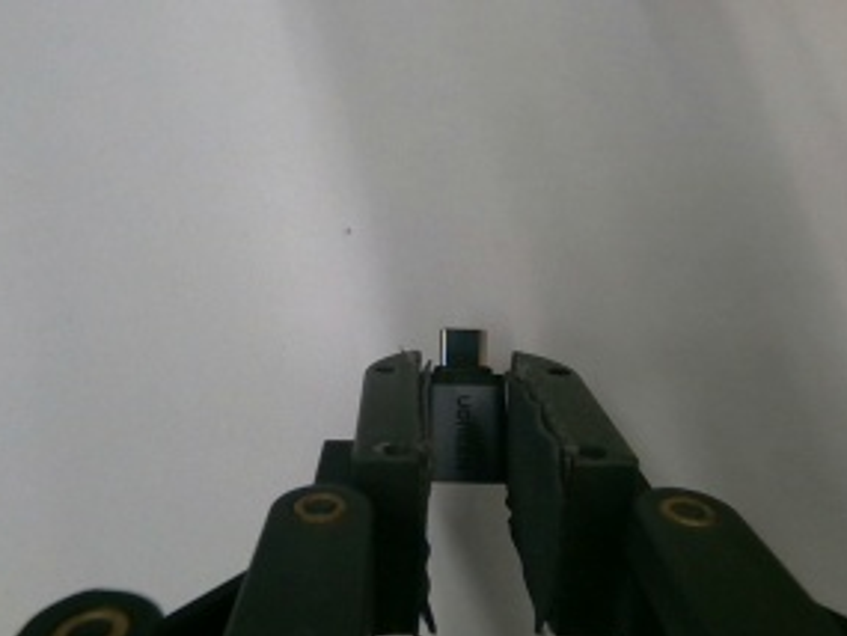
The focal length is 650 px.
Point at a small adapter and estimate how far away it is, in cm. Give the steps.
Position in the image: (465, 390)
Opposite edges: (466, 331), (466, 479)
Apparent size = 479 - 331 = 148 px
True size ≈ 2.2 cm
Depth = focal length × true size / apparent size = 650 × 2.2 / 148 = 9.7 cm
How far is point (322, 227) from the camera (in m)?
0.140
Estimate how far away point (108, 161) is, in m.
0.146
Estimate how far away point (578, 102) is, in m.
0.142
